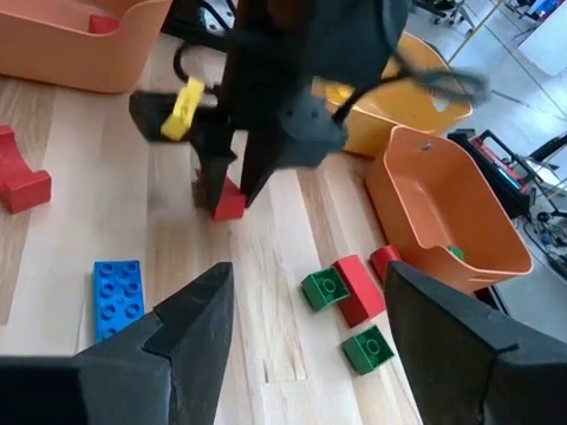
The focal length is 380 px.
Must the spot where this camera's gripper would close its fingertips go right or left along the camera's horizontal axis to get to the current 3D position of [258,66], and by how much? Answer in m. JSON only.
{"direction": "left", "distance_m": 0.025}

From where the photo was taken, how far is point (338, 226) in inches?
17.55

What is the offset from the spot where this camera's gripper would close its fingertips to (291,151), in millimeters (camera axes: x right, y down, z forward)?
(-2, -60, 151)

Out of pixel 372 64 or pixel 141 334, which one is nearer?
pixel 141 334

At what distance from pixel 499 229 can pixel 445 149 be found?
0.13 m

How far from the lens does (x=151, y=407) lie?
2.20 inches

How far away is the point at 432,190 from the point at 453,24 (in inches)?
197.44

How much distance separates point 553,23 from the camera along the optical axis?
179.42 inches

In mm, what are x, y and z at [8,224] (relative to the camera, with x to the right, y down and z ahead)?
(-205, 9, 276)

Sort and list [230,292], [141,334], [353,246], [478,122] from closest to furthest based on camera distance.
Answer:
1. [141,334]
2. [230,292]
3. [353,246]
4. [478,122]

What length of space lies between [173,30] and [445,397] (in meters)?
0.56

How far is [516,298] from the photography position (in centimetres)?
214.5

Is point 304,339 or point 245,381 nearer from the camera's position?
point 245,381

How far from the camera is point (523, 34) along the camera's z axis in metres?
4.92

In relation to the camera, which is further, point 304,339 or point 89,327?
point 304,339

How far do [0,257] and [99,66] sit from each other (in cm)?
19.9

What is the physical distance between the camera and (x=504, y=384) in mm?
57

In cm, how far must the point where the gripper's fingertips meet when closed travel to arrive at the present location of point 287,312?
24.7

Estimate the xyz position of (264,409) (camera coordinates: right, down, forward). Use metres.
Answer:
(-0.015, 0.148, 0.286)

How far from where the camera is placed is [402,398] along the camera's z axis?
34.8cm

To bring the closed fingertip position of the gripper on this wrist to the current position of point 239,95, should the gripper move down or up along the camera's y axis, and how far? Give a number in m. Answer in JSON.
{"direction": "up", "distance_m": 0.105}

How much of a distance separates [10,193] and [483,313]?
0.31m

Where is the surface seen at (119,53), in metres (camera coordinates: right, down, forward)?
(-0.154, -0.149, 0.353)

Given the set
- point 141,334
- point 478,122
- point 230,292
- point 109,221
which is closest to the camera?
point 141,334

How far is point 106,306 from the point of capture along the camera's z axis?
0.26 m

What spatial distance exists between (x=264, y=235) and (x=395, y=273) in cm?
29.4

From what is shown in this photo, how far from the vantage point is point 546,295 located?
230.2 centimetres
